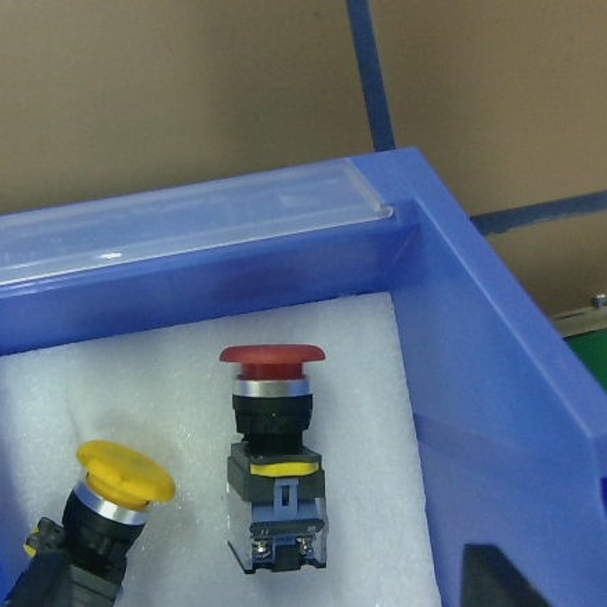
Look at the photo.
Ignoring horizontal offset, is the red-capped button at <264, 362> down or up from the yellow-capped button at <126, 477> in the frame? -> up
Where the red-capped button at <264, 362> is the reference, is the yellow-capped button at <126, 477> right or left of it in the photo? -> left
